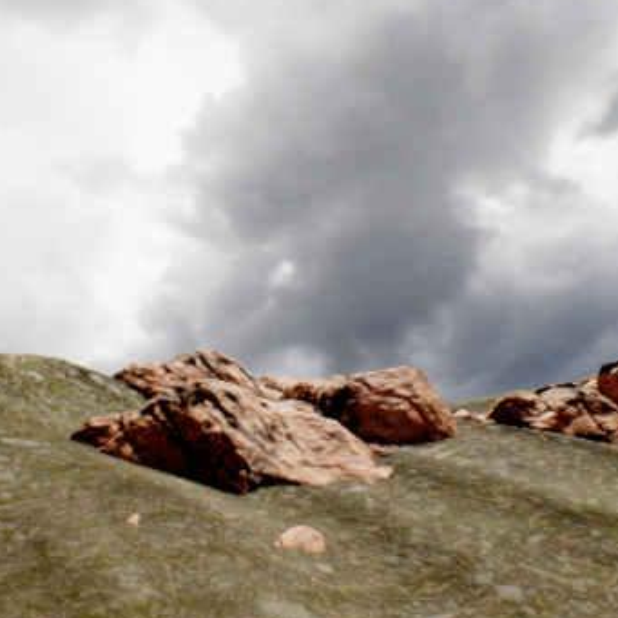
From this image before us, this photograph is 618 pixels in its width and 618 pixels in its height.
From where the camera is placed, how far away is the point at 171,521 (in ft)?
79.0

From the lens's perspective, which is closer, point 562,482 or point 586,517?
point 586,517

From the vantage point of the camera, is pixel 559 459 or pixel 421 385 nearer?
pixel 559 459

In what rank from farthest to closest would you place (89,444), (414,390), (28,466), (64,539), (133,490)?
(414,390)
(89,444)
(28,466)
(133,490)
(64,539)

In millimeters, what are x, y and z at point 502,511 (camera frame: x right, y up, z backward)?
(8694, -9311, -28525)

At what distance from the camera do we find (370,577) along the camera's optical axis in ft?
75.6

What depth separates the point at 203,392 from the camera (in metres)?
36.7

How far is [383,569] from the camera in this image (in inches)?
925

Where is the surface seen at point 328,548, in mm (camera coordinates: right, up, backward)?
(633, -9902, -25040)

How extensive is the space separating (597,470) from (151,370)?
1580 inches

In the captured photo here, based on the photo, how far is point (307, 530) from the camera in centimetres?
2612

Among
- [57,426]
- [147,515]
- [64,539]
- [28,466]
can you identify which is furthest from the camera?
[57,426]

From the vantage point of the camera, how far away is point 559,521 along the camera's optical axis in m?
27.3

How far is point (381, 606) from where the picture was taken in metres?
21.1

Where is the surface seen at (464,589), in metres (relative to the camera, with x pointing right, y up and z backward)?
(5.38, -10.02, -22.21)

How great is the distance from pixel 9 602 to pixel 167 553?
17.8ft

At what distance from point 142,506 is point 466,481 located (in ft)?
55.2

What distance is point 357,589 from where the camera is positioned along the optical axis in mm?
21938

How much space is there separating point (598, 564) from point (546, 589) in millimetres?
2858

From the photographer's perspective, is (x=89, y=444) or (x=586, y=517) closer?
(x=586, y=517)

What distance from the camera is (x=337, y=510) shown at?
94.3 feet

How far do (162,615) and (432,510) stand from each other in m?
15.1

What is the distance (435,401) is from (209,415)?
16.6 meters
